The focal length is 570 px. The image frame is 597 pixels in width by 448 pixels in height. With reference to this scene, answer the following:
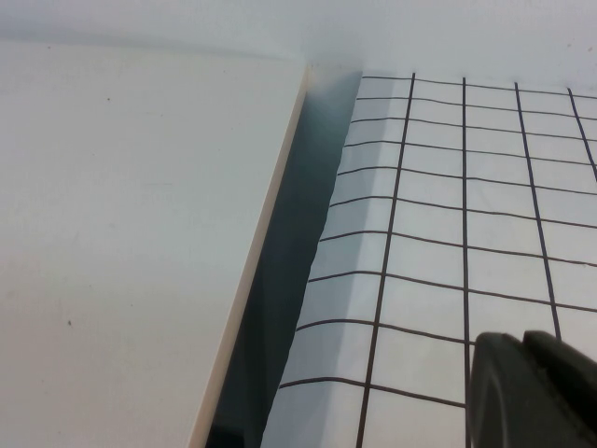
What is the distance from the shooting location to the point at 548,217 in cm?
43.7

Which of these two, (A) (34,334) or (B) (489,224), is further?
(B) (489,224)

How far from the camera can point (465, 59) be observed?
580 mm

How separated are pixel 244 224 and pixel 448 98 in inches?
11.23

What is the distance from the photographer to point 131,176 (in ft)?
1.444

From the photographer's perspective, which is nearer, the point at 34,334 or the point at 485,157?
the point at 34,334

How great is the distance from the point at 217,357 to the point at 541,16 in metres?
0.450

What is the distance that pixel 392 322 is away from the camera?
0.357 meters

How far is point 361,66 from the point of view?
600 millimetres

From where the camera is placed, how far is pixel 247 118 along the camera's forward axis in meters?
0.517

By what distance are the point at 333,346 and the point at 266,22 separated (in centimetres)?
37.1

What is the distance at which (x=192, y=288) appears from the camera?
0.353 m

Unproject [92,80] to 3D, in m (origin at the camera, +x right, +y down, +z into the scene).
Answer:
(-0.204, -0.146, 0.561)

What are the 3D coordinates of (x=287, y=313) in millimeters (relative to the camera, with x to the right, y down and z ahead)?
(-15, 100, 675)

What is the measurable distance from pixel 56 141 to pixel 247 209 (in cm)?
18.6

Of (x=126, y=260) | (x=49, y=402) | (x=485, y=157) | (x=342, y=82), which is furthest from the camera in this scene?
(x=342, y=82)

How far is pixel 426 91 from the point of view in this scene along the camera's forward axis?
0.583m

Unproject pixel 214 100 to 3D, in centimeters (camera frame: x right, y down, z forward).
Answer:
(-8.2, -12.2, 53.8)

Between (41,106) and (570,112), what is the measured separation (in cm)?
50.0

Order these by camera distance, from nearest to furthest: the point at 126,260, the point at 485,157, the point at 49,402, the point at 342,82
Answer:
the point at 49,402 < the point at 126,260 < the point at 485,157 < the point at 342,82

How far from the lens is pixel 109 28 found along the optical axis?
60.9 cm

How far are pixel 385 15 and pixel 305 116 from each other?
138 millimetres

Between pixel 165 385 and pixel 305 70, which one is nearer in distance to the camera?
pixel 165 385
